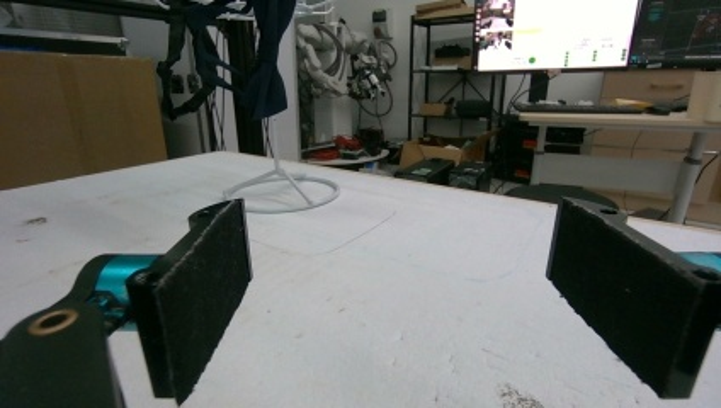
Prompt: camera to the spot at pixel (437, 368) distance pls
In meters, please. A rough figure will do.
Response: 0.2 m.

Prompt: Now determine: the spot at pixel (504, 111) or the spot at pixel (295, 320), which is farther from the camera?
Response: The spot at pixel (504, 111).

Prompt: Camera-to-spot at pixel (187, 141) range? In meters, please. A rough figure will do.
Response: 2.3 m.

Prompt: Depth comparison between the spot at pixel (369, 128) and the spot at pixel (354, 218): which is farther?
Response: The spot at pixel (369, 128).

